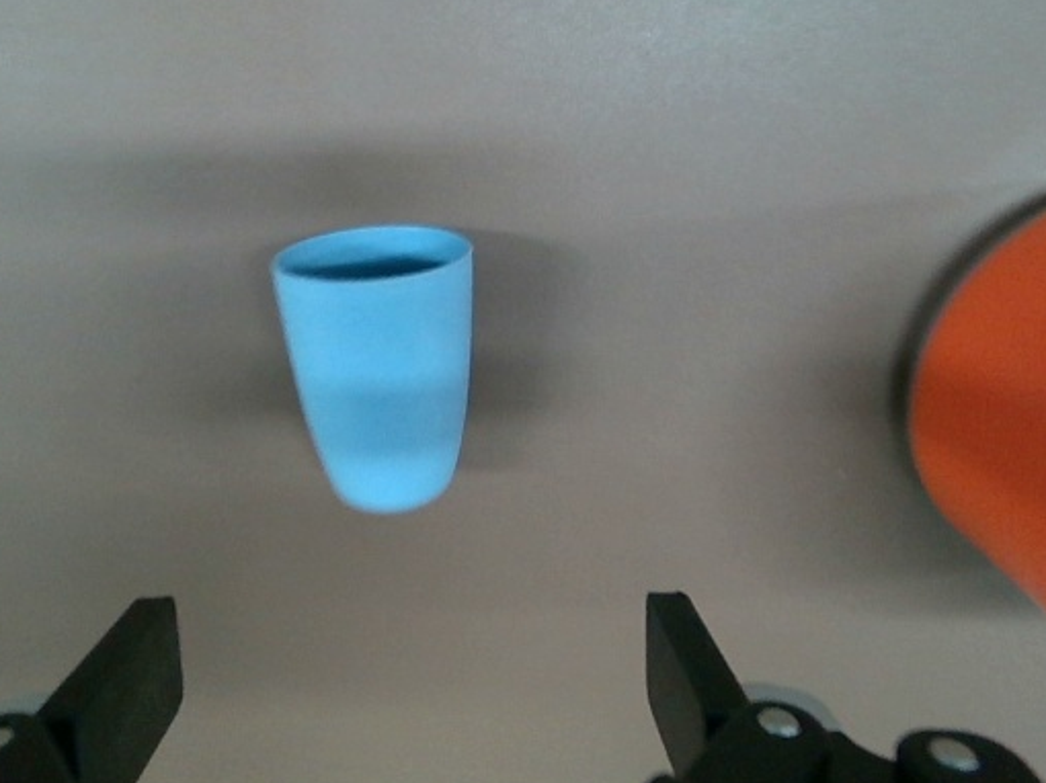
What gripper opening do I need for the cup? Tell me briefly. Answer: Best guess: 67 millimetres.
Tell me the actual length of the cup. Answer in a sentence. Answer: I'd guess 116 millimetres.
